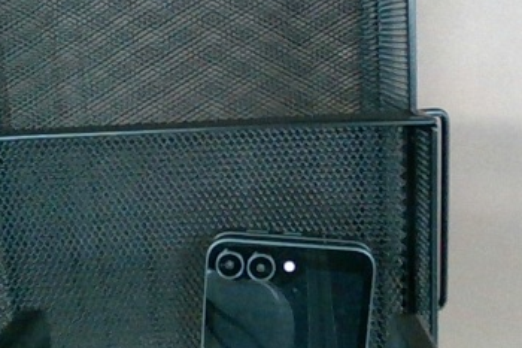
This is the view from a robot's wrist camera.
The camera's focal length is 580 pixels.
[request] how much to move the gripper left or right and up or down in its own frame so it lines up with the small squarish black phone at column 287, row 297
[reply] 22mm right; 26mm down.
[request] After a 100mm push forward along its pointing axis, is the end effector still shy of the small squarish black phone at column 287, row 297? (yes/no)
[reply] No.
